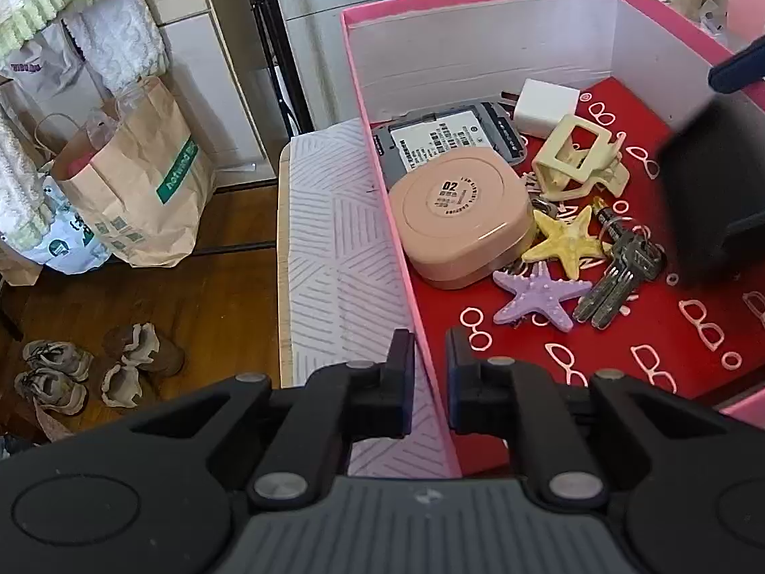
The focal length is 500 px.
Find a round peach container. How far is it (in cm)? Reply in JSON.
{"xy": [461, 218], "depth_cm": 26.4}
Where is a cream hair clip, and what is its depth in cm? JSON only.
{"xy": [580, 162], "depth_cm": 29.5}
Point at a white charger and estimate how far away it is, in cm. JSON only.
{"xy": [546, 104], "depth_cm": 33.9}
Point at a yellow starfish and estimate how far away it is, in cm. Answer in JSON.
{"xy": [562, 234], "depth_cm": 27.4}
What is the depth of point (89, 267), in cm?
102.3
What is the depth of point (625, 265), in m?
0.252
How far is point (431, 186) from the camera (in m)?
0.283
